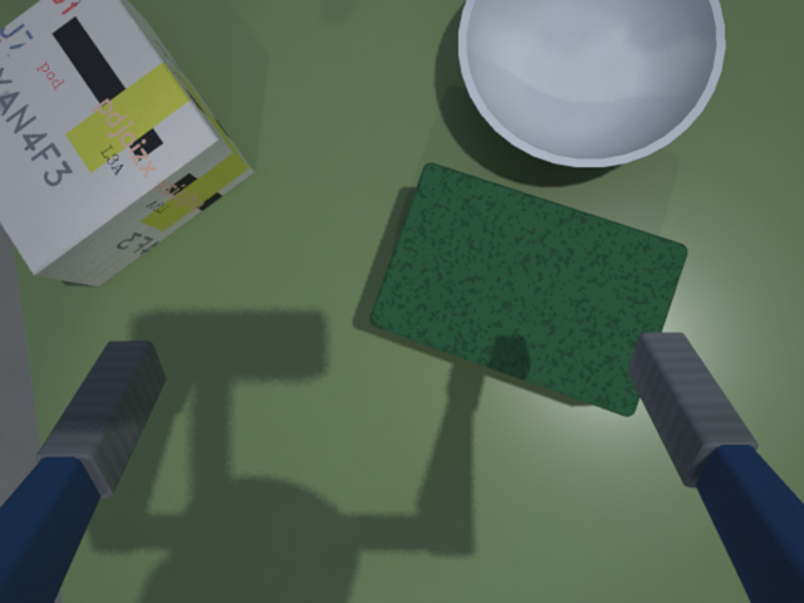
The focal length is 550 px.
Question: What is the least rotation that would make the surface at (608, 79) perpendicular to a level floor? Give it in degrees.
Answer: 90

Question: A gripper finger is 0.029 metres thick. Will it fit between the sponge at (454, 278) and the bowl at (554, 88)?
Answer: No

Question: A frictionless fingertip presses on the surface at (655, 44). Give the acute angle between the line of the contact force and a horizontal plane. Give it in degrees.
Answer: 48

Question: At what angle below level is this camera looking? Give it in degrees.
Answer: 84

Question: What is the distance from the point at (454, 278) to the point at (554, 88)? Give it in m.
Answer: 0.095

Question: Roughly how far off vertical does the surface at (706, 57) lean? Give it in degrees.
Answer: 22

